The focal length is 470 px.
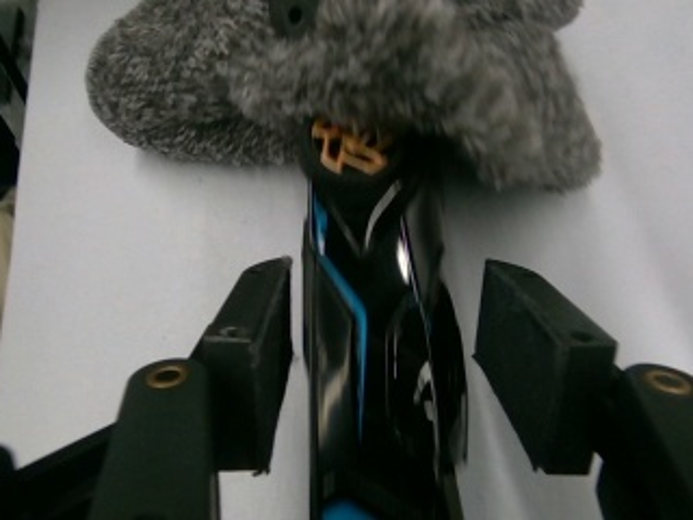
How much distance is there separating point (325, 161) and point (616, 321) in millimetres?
112

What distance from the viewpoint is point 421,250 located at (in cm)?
9.2

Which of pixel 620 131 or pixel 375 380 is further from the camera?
pixel 620 131

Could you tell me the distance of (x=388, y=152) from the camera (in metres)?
0.10

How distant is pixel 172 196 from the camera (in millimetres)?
170

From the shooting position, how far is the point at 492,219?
0.543 feet

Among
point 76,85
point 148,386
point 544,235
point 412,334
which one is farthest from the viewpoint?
point 76,85

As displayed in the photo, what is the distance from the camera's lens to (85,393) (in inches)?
5.62

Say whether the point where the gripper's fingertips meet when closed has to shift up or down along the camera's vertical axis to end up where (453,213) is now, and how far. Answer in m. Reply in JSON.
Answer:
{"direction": "up", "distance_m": 0.023}

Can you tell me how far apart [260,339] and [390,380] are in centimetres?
2.4

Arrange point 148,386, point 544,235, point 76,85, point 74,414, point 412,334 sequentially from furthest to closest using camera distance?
1. point 76,85
2. point 544,235
3. point 74,414
4. point 412,334
5. point 148,386

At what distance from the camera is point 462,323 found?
0.480 feet

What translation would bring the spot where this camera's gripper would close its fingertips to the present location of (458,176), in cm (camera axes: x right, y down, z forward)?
(3.4, -3.7, 6.0)

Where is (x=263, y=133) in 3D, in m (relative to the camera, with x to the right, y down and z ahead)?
(-0.029, -0.043, 0.160)

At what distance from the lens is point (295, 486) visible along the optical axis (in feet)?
0.43

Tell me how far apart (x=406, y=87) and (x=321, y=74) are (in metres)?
0.02

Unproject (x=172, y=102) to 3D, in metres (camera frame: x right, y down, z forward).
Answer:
(-0.057, -0.052, 0.154)

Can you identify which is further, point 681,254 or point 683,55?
point 683,55

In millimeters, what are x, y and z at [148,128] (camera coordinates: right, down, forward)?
(-69, -45, 161)

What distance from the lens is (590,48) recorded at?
197 millimetres

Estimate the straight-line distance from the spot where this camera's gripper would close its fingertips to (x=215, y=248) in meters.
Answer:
0.07

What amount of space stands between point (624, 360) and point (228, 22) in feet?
0.51

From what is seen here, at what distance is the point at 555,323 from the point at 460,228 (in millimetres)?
95

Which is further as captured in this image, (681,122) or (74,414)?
(681,122)

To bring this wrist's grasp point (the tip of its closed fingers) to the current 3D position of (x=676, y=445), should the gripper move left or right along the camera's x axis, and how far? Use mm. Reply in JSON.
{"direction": "right", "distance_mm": 30}

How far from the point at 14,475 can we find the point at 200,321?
0.325 feet

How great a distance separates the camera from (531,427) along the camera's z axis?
76 mm
